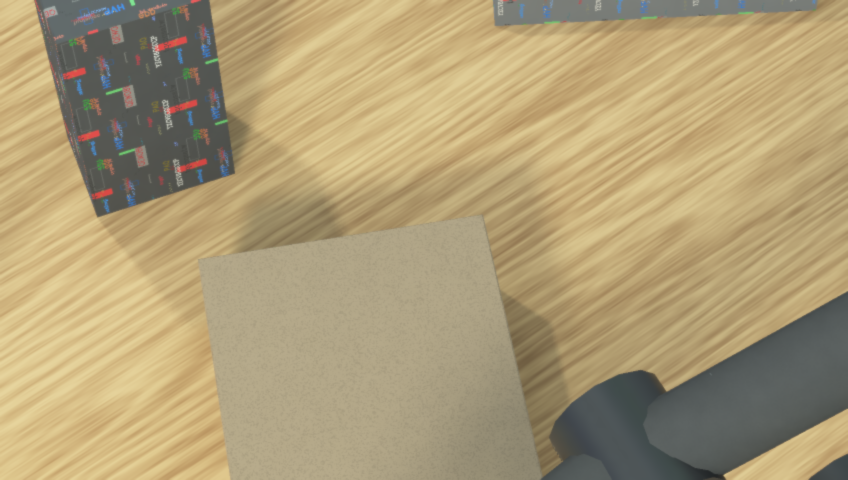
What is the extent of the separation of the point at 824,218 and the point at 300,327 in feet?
1.06

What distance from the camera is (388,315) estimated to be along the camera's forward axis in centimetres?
131.6

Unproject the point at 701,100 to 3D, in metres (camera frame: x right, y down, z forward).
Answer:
(0.167, -0.084, 1.473)

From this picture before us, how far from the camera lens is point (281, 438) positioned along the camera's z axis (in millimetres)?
1276

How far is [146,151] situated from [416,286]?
7.38 inches

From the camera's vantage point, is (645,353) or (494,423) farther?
(645,353)

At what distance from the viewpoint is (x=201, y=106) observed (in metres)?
1.39

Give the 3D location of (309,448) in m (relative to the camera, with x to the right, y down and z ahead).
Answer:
(-0.059, 0.108, 1.273)

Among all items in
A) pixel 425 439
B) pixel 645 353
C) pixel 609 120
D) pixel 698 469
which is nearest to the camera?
pixel 698 469

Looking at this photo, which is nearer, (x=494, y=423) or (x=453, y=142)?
(x=494, y=423)

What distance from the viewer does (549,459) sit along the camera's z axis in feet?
4.40

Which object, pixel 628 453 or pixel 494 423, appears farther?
pixel 494 423

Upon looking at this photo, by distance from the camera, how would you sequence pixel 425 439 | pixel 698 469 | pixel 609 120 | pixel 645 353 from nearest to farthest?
pixel 698 469
pixel 425 439
pixel 645 353
pixel 609 120

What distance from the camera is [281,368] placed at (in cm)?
129.9

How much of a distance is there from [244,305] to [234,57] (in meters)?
0.23

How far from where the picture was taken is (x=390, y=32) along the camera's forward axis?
1506mm

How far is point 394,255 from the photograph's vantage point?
1.34 metres

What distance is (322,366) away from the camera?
1.30 metres

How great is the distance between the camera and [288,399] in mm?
1289

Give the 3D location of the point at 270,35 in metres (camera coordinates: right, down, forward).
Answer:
(-0.094, -0.126, 1.507)

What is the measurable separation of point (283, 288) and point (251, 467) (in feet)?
0.36

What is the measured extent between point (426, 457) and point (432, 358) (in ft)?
0.20

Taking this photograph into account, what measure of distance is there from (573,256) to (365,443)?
20.6 cm
